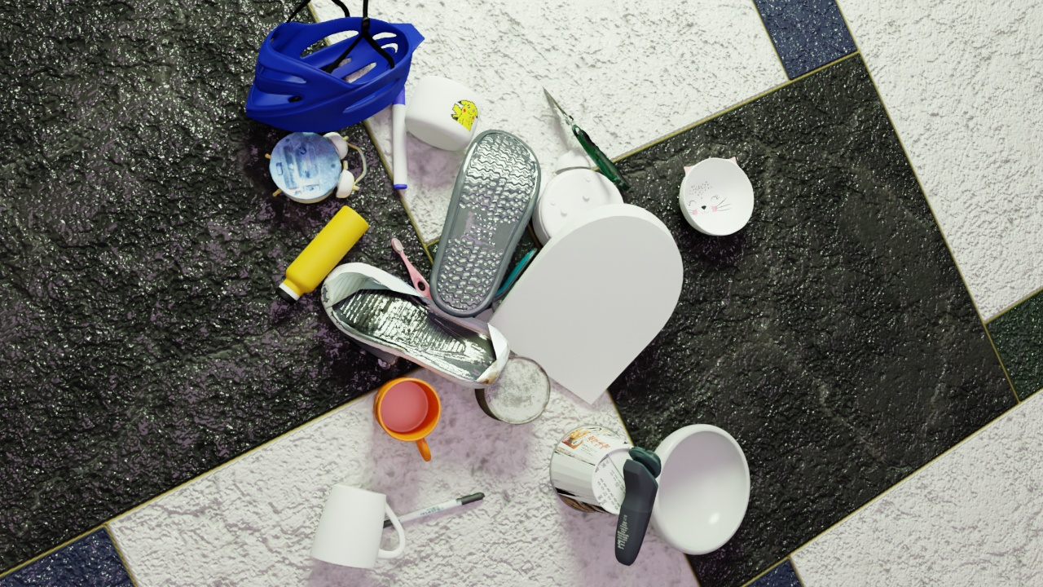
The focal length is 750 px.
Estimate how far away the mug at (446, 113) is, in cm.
101.3
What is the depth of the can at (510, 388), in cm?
100.6
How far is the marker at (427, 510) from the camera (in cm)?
99.7
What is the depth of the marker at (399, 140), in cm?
102.5
